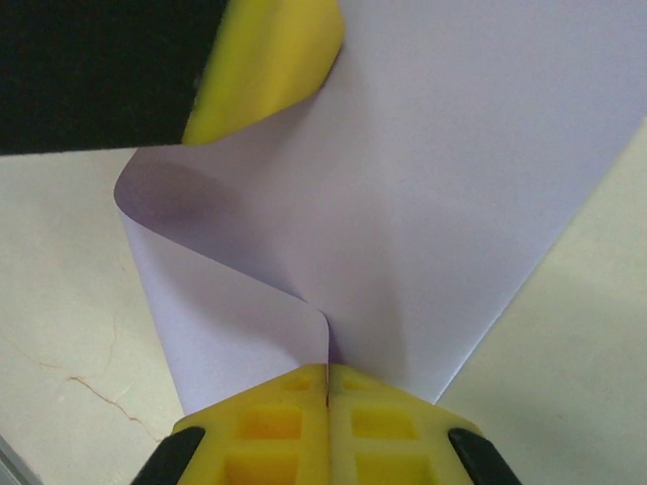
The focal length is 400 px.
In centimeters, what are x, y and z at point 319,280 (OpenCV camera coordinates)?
(0.0, 0.9, 9.5)

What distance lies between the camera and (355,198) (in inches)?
3.47

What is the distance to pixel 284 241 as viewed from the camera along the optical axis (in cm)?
9.8

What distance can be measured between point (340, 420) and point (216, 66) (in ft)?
0.19

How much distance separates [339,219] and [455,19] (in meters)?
0.04

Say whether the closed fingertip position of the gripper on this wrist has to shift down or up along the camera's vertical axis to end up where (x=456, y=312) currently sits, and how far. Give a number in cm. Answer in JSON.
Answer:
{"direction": "up", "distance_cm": 1.9}

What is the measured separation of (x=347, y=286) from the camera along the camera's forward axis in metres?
0.09

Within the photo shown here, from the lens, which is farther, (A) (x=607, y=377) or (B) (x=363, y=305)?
(B) (x=363, y=305)

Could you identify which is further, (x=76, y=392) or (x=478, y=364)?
(x=76, y=392)

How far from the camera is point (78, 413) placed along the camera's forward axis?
0.506 ft

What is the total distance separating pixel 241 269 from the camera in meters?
0.11

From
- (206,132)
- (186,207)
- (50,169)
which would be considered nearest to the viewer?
(206,132)

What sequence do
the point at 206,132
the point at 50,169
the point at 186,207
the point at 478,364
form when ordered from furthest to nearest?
the point at 50,169, the point at 186,207, the point at 478,364, the point at 206,132

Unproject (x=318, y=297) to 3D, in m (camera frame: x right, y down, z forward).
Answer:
(-0.001, 0.013, 0.096)

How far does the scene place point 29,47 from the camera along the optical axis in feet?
0.15

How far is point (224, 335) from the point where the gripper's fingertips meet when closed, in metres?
0.03

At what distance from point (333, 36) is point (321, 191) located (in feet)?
0.10

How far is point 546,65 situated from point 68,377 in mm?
183

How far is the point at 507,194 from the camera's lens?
0.242 feet

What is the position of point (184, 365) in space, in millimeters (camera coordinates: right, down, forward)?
(-42, 37, 121)

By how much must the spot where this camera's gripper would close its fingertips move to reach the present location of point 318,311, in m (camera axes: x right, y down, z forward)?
(-0.002, -0.017, 0.002)

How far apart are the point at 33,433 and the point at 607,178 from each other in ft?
0.74

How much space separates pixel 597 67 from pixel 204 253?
0.10 m

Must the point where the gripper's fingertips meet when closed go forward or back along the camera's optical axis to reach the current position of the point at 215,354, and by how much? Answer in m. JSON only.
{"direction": "forward", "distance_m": 0.020}

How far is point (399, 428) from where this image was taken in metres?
0.07

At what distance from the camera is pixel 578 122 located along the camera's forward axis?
67 mm

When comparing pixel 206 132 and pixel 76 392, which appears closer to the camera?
pixel 206 132
